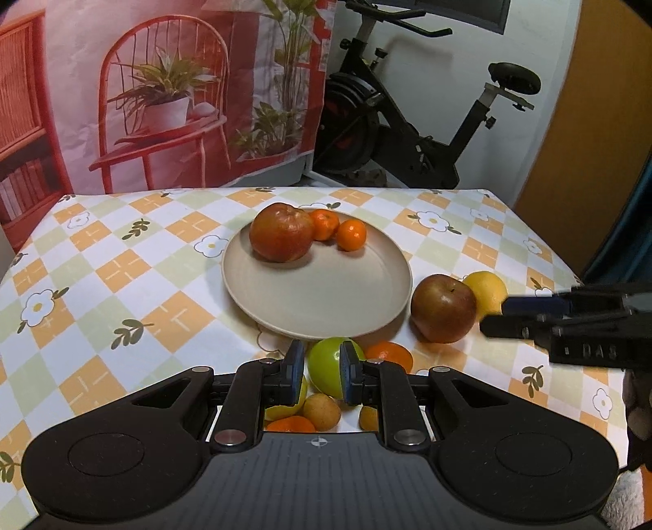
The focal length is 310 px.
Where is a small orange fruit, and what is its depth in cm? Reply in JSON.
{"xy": [351, 232], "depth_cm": 35.2}
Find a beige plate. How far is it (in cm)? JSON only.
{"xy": [327, 293], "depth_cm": 31.6}
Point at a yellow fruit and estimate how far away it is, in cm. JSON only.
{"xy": [490, 291], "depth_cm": 27.8}
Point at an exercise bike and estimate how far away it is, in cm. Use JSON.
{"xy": [351, 137], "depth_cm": 129.5}
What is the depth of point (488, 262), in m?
0.398
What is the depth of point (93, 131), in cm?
52.3
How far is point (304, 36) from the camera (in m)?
0.875
